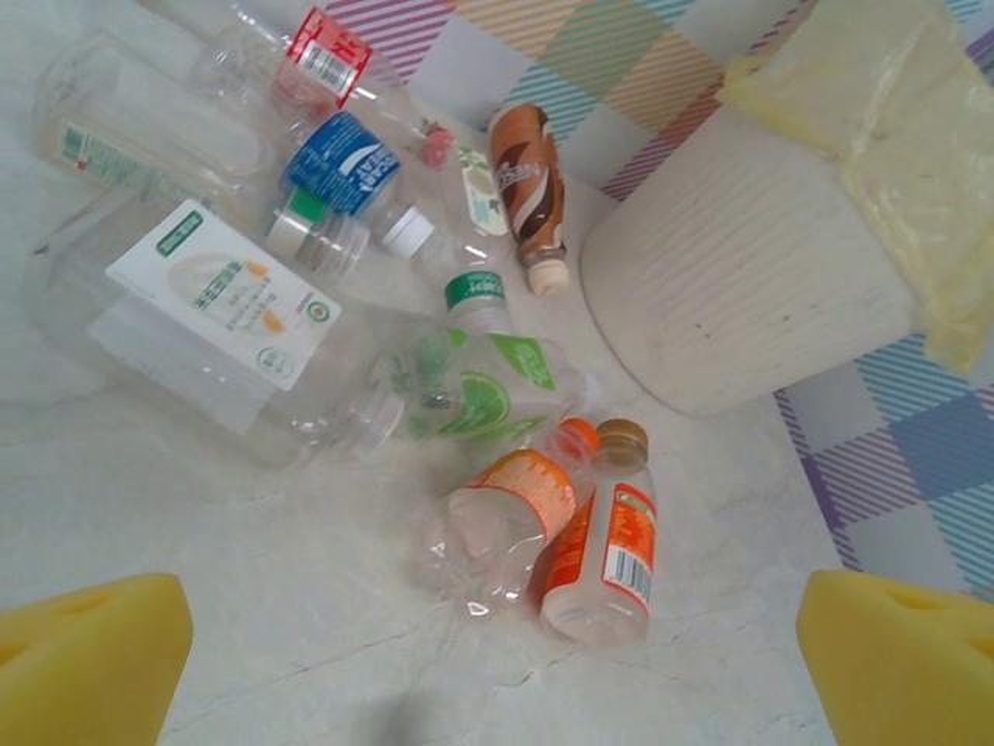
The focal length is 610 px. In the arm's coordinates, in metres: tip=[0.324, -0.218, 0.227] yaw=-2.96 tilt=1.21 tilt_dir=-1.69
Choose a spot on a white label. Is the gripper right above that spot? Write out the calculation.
White label: at (210, 303)
Spot straight below the gripper: (146, 744)
Error right in the image ≈ -0.037 m (measured parallel to the ground, though from here the point appears right of the landing spot)
Error up in the image ≈ 0.158 m
Image right, in the arm's axes = (cos(yaw), sin(yaw)) = (cos(-2.96), sin(-2.96)) = (-0.984, -0.181)
Image up, in the arm's axes = (-sin(yaw), cos(yaw)) = (0.181, -0.984)
Move = error right × image right + error up × image up = -0.037 × (-0.984, -0.181) + 0.158 × (0.181, -0.984) = (0.065, -0.149) m
Target = tip + move = (0.324, -0.218) + (0.065, -0.149) = (0.389, -0.367) m
Distance to move = √(0.065² + (-0.149)²) = 0.163 m
Lined up (within 0.02 m)? 0.163 ≥ 0.02, so no
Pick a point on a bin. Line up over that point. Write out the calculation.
Bin: at (746, 264)
Spot straight below the gripper: (146, 744)
Error right in the image ≈ 0.274 m
Error up in the image ≈ 0.300 m
Image right, in the arm's axes = (cos(yaw), sin(yaw)) = (cos(-2.96), sin(-2.96)) = (-0.984, -0.181)
Image up, in the arm's axes = (-sin(yaw), cos(yaw)) = (0.181, -0.984)
Move = error right × image right + error up × image up = 0.274 × (-0.984, -0.181) + 0.300 × (0.181, -0.984) = (-0.215, -0.345) m
Target = tip + move = (0.324, -0.218) + (-0.215, -0.345) = (0.109, -0.563) m
Distance to move = √((-0.215)² + (-0.345)²) = 0.407 m
Lined up before the move (within 0.02 m)? 0.407 ≥ 0.02, so no
